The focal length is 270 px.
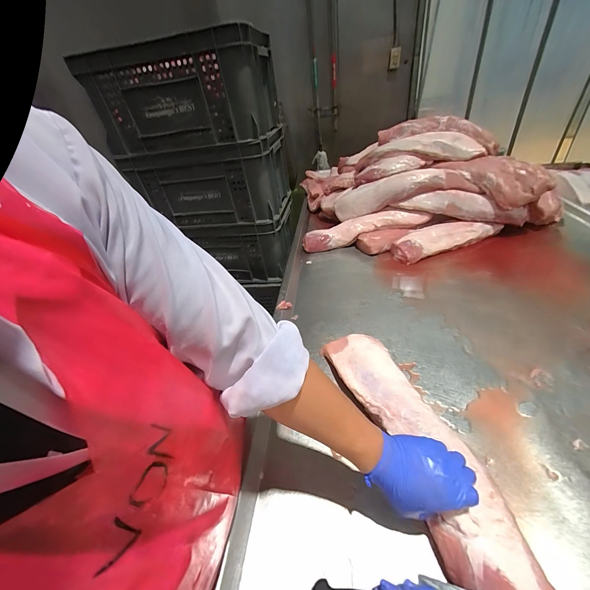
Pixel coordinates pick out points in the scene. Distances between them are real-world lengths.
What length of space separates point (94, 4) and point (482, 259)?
1.577 metres

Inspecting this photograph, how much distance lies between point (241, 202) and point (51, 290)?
786 mm

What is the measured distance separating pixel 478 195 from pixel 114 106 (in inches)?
47.32

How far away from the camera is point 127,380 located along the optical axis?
0.675ft

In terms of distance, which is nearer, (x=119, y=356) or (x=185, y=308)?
(x=119, y=356)

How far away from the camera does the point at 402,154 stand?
1.048 metres

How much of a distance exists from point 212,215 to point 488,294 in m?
0.904

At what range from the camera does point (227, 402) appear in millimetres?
312

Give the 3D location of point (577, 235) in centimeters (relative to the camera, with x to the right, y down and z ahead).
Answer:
(104.5, -22.1, 99.9)

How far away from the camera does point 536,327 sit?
0.670 m

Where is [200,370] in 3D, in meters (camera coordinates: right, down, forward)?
(-0.111, 0.089, 0.318)

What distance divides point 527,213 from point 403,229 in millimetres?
431

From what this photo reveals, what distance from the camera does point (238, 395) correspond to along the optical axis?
30.5 centimetres

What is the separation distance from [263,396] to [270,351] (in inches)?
1.98

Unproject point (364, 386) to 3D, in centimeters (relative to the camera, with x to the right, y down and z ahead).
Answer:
(13.8, 18.1, 53.6)

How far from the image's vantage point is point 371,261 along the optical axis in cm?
98.8

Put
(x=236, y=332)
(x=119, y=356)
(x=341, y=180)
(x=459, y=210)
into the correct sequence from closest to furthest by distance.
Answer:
(x=119, y=356)
(x=236, y=332)
(x=459, y=210)
(x=341, y=180)

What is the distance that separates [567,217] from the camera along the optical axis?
1035mm

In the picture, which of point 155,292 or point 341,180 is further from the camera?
point 341,180

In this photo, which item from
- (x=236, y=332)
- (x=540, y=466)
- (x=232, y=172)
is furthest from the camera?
(x=232, y=172)

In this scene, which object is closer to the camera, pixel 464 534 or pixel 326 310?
pixel 464 534

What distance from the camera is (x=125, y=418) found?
0.198 metres

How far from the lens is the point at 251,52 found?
0.655 meters
